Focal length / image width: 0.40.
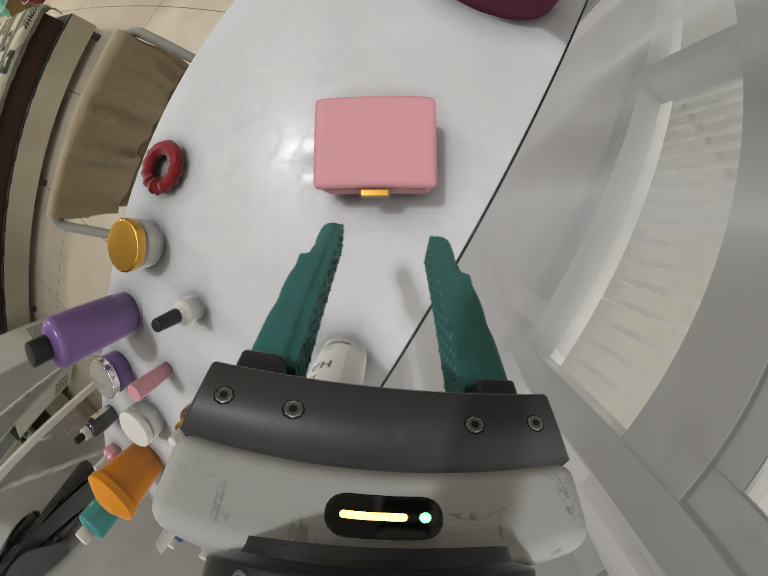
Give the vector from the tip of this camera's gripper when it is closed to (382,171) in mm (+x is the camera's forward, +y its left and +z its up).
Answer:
(62, 2, 67)

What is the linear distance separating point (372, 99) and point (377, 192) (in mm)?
79

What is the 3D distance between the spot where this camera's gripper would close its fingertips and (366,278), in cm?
13.7

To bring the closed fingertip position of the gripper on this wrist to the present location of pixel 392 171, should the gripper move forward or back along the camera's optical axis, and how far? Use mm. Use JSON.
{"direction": "forward", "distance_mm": 62}

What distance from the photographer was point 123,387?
316 mm

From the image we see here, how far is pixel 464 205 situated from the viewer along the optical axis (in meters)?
0.285

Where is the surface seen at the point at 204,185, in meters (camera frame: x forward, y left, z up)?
(0.285, 0.197, 0.112)

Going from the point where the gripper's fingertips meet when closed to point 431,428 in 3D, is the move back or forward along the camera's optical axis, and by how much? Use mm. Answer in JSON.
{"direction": "back", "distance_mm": 110}

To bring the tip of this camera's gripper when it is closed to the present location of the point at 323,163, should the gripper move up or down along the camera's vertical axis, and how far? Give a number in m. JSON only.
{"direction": "up", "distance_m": 0.075}

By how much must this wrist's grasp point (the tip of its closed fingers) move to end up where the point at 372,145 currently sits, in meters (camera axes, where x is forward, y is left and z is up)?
(0.058, 0.010, 0.088)

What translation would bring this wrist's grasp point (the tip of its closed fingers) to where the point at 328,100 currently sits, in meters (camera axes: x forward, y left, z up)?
(0.050, 0.046, 0.129)

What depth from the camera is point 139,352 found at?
33.1cm

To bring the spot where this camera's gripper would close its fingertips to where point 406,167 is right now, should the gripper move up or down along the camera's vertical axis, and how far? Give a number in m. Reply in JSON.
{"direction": "up", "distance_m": 0.070}

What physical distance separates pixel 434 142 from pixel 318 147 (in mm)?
93

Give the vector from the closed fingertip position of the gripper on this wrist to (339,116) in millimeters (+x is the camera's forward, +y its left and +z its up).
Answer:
(53, 36, 114)

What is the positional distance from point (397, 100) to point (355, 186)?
0.080m

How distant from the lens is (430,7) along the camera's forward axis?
237mm

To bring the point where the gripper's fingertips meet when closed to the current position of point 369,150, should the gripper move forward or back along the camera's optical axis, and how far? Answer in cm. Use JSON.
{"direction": "forward", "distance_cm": 5.9}

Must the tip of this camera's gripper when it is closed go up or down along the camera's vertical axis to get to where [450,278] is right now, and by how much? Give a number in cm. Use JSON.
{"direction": "down", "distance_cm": 2.1}

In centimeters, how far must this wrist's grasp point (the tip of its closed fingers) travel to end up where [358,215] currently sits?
13.4
